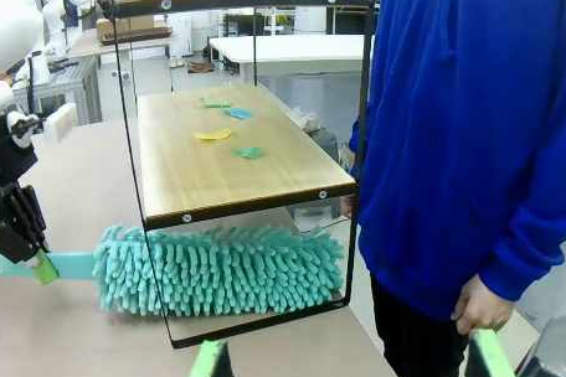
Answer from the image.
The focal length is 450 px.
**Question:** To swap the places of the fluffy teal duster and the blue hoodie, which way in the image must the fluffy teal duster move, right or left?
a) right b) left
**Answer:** a) right

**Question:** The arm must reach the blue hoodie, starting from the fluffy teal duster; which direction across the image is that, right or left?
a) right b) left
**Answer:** a) right

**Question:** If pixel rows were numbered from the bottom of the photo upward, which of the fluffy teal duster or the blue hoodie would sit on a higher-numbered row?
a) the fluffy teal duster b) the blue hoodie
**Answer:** b) the blue hoodie

